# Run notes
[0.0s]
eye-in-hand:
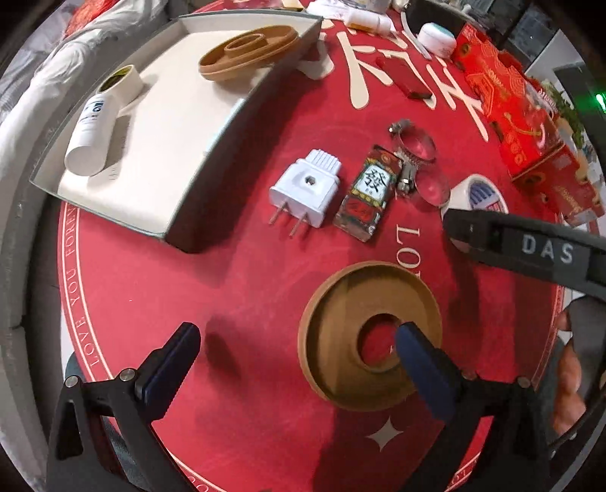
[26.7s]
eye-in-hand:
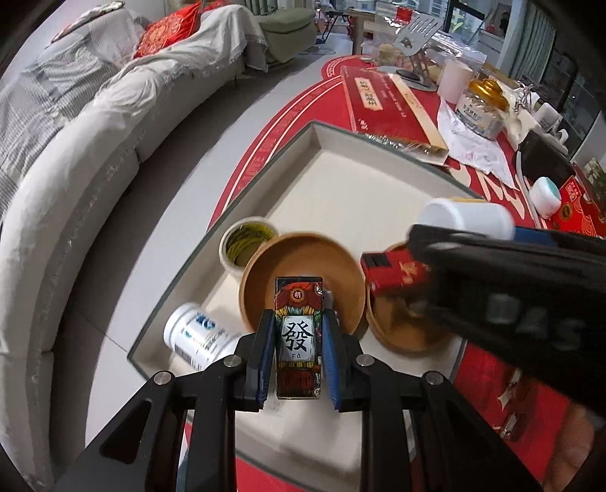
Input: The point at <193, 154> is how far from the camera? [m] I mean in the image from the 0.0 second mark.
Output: 0.134 metres
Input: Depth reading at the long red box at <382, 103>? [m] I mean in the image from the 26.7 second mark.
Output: 0.267 metres
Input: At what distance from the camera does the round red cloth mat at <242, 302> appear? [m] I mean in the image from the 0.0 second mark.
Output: 0.122 metres
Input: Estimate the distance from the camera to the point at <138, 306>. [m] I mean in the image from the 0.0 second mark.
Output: 0.117 metres
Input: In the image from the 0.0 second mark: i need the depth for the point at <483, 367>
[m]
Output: 0.121 metres
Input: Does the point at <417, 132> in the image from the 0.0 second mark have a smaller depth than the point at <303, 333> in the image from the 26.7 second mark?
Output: No
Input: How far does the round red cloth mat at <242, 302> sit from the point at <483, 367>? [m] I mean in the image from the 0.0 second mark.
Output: 0.183 metres
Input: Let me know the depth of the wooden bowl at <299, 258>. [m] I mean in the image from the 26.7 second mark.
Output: 0.151 metres
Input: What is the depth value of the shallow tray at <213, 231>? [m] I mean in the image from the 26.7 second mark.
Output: 0.168 metres
